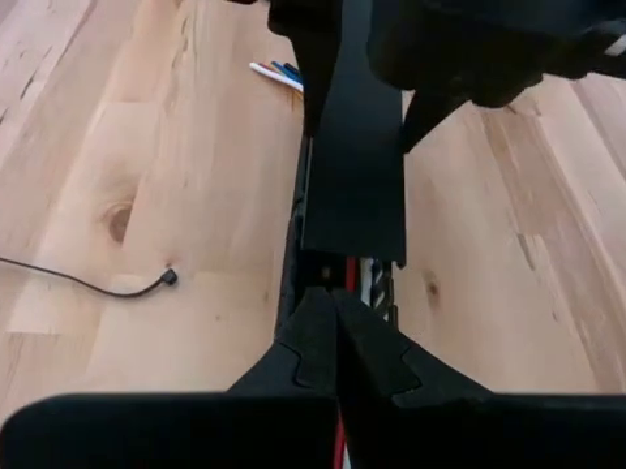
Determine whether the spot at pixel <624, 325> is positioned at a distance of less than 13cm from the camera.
nope
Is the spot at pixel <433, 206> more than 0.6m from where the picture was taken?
nope
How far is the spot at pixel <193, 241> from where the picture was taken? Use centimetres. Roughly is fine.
Approximately 25cm.
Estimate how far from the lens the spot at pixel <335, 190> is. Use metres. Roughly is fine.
Maybe 0.20m.
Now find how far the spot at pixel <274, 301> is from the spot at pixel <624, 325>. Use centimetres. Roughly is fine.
The distance is about 21cm.
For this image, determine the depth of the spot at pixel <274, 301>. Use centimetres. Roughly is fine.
Depth: 23cm.
